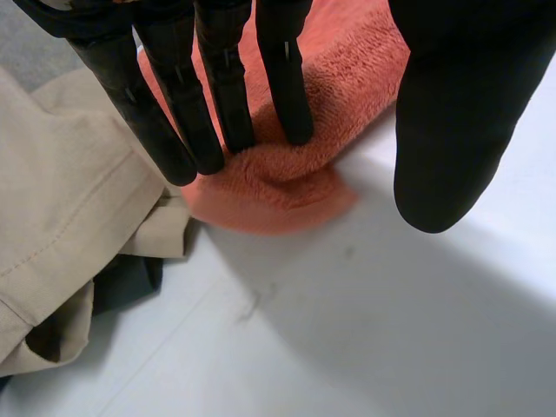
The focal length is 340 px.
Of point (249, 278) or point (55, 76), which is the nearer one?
point (249, 278)

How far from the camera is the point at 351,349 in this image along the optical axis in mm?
128

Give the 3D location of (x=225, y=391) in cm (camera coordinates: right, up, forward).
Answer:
(-2.3, -7.8, 14.7)

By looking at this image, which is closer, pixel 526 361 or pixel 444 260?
pixel 526 361

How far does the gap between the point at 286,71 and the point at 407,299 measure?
97 mm

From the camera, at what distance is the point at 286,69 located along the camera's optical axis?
12.9 cm

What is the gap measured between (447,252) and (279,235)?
0.261 feet

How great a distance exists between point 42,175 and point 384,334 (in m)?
0.183

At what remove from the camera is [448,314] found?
0.384 feet

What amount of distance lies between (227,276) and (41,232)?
101 mm

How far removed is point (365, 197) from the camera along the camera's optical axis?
0.158 meters

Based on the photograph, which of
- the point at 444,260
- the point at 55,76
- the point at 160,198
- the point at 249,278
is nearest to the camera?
the point at 444,260

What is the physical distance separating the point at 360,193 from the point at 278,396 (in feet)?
0.310

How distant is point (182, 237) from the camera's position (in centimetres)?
19.4

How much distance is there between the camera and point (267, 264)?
17.0cm

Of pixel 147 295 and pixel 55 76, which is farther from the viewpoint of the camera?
pixel 55 76

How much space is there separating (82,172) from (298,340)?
142 millimetres

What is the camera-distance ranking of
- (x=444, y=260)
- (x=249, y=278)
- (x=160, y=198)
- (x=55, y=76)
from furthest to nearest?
(x=55, y=76), (x=160, y=198), (x=249, y=278), (x=444, y=260)

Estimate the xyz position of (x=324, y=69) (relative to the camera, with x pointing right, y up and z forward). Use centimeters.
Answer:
(2.0, 6.2, 14.7)

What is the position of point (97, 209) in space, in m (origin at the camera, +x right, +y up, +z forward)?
(-0.098, 0.001, 0.184)

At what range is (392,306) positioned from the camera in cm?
12.8

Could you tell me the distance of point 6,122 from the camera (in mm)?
181

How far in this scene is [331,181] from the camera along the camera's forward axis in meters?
0.166
